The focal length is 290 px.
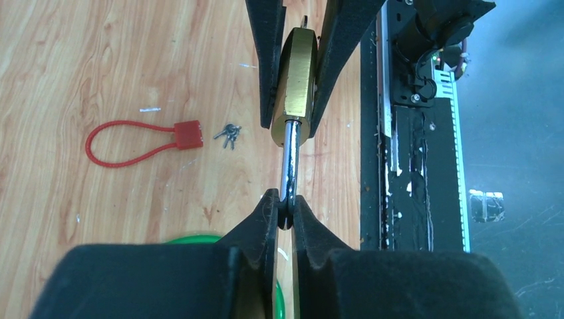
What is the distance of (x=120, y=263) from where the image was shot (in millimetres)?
33

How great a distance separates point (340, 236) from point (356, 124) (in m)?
0.164

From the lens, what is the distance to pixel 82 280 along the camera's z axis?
0.032 meters

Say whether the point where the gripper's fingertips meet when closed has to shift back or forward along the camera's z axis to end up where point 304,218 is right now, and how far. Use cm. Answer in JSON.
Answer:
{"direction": "back", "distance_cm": 4.5}

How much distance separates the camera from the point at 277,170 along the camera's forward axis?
0.390 m

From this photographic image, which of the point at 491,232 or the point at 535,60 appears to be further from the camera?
the point at 535,60

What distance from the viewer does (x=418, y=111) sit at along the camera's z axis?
447 millimetres

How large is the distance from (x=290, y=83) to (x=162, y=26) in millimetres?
381

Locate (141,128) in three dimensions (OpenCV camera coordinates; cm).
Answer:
(-18.8, -4.4, 37.0)

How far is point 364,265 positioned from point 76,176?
408mm

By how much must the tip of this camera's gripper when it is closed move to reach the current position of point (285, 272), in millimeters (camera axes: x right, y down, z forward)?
(-1, 120, 213)

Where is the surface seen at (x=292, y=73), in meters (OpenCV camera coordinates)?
(0.002, -0.035, 0.113)

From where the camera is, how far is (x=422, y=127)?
1.450 feet

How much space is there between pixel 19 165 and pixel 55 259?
0.121 meters

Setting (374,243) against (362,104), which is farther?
(362,104)

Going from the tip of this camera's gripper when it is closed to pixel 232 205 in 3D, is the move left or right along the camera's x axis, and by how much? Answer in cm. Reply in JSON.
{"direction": "left", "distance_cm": 6.9}

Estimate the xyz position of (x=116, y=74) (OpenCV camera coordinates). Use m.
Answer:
(-0.228, -0.118, 0.380)

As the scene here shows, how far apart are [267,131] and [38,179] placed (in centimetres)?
28.1

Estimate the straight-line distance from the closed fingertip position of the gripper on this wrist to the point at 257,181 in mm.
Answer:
236

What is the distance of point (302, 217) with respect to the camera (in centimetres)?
10.5

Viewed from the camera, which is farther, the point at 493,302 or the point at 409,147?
the point at 409,147

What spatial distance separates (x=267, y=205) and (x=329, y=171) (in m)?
0.291

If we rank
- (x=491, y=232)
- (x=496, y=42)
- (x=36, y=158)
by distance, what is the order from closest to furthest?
(x=36, y=158)
(x=491, y=232)
(x=496, y=42)

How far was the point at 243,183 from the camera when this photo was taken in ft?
1.240

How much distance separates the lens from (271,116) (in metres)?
0.140

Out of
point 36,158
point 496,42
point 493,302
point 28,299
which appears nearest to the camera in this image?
point 493,302

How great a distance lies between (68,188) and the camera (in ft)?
1.115
